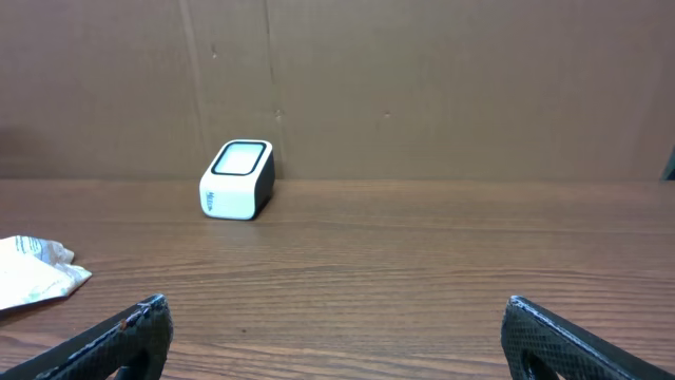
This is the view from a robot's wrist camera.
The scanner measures 11.5 centimeters across.
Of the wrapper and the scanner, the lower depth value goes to the wrapper.
